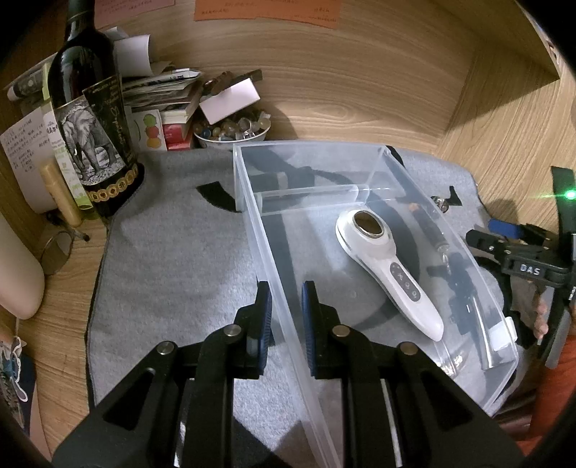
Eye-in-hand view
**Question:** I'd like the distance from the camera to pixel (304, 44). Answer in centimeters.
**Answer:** 23.8 cm

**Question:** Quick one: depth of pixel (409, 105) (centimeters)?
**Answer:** 33.4 cm

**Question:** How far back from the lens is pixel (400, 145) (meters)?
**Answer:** 0.410 m

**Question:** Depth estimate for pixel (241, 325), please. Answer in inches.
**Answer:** 3.4 in

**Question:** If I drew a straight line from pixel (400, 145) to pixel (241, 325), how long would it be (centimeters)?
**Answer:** 47.5 cm

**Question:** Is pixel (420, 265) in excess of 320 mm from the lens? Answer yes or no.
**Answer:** no

